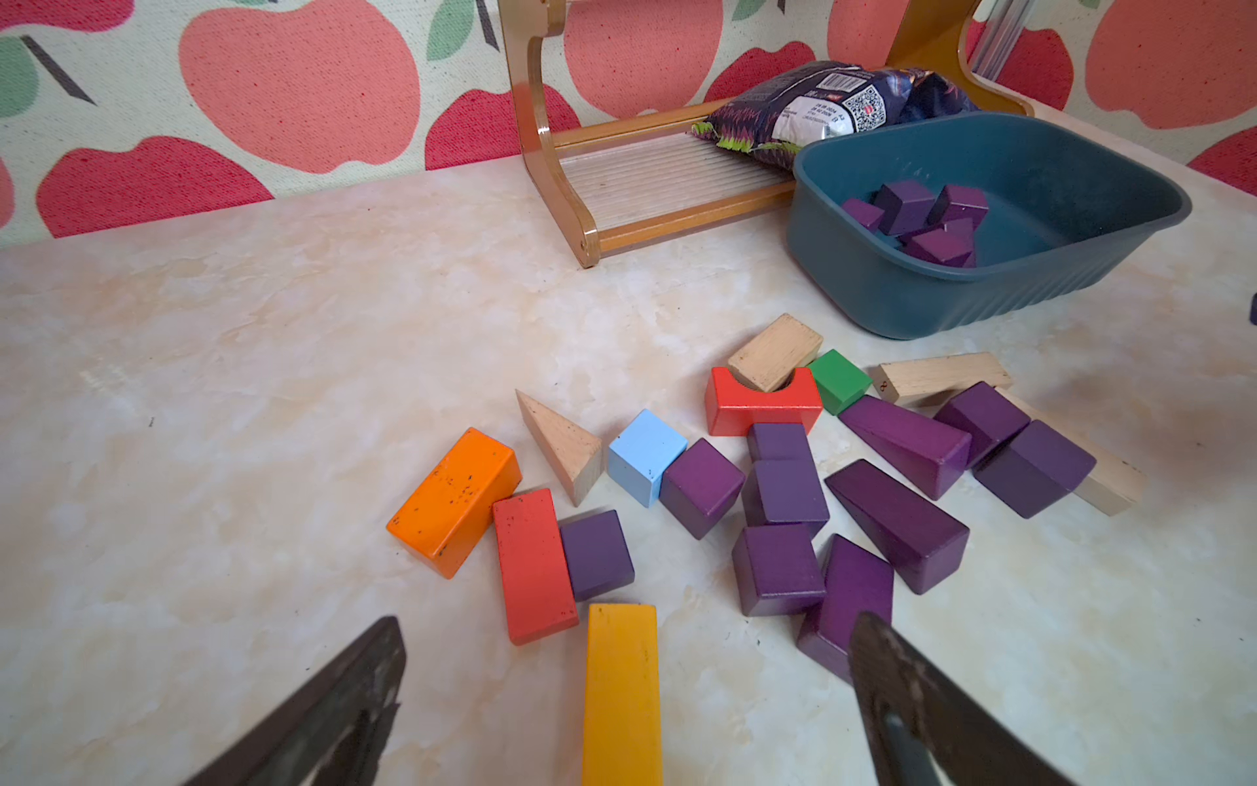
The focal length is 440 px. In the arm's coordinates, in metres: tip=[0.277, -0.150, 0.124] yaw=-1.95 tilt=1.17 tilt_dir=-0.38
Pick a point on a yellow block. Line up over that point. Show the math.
Yellow block: at (622, 664)
Where the gripper would land: (620, 696)
Gap right in the picture ≈ 0.001 m
Gap up in the picture ≈ 0.010 m
Picture right, in the arm's axes = (cos(yaw), sin(yaw)) = (cos(-1.95), sin(-1.95)) = (-0.370, -0.929)
Picture up, in the arm's axes = (-sin(yaw), cos(yaw)) = (0.929, -0.370)
Move = gap right × picture right + gap up × picture up = 0.001 × (-0.370, -0.929) + 0.010 × (0.929, -0.370) = (0.009, -0.005) m
Goal = tip + move = (0.277, -0.150) + (0.009, -0.005) = (0.286, -0.155) m
Distance to move = √(0.009² + (-0.005)²) = 0.010 m
Lined up before moving (within 0.02 m)? 0.010 < 0.02, so yes
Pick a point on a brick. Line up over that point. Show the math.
Brick: at (704, 481)
Where the gripper would land: (620, 696)
Gap right in the picture ≈ 0.040 m
Gap up in the picture ≈ 0.080 m
Picture right, in the arm's axes = (cos(yaw), sin(yaw)) = (cos(-1.95), sin(-1.95)) = (-0.370, -0.929)
Picture up, in the arm's axes = (-sin(yaw), cos(yaw)) = (0.929, -0.370)
Move = gap right × picture right + gap up × picture up = 0.040 × (-0.370, -0.929) + 0.080 × (0.929, -0.370) = (0.060, -0.067) m
Goal = tip + move = (0.277, -0.150) + (0.060, -0.067) = (0.337, -0.217) m
Distance to move = √(0.060² + (-0.067)²) = 0.090 m
Lined up before moving (within 0.02 m)? 0.090 ≥ 0.02, so no
